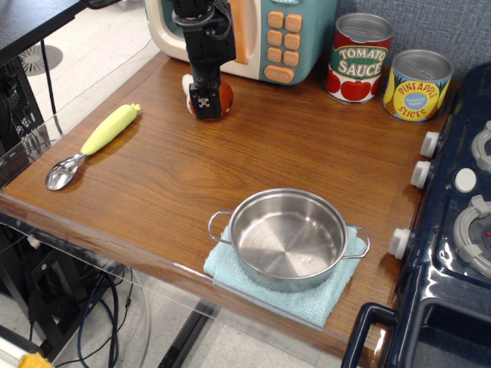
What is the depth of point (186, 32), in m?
0.44
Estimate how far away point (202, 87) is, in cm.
45.1
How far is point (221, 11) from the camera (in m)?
0.44
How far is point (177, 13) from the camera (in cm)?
43.1
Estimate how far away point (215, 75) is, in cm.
53.6
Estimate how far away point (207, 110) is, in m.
0.49
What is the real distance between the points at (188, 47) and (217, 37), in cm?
3.1
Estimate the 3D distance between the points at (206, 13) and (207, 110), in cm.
10.0
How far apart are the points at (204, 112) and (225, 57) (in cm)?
6.4
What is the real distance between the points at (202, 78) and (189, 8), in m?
0.06
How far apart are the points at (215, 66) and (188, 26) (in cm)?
4.7
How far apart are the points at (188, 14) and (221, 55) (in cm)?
5.2
